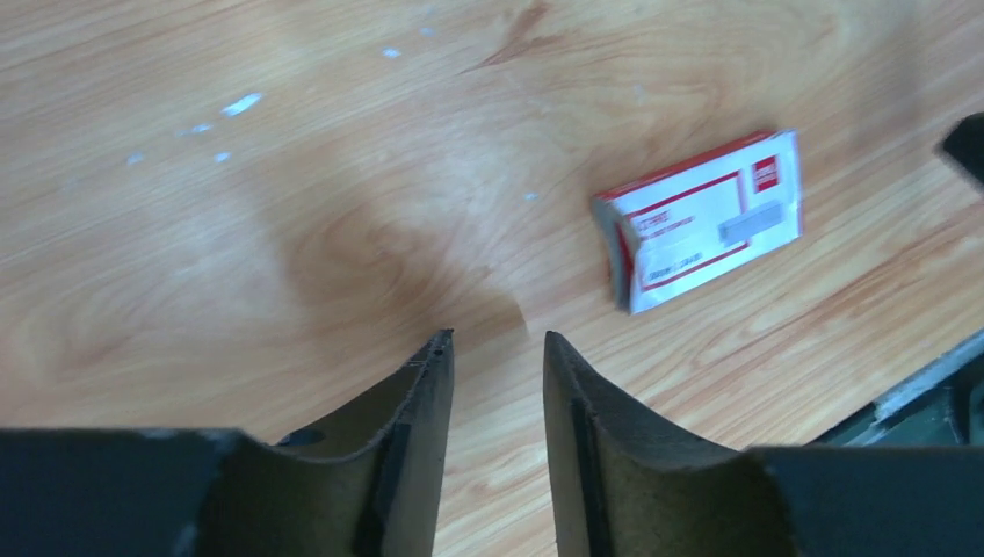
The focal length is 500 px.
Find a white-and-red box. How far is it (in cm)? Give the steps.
Position in the image: (706, 214)
Edges: (684, 161), (727, 272)
Size in pixels = √((727 - 684)² + (272 - 161)²) = 119 px
Actual size ≈ 4.0 cm
Distance = focal length × actual size / size in pixels = 500 × 4.0 / 119 = 16.8 cm
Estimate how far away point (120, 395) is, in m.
0.127
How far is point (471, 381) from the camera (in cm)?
16.0
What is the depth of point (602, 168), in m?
0.155
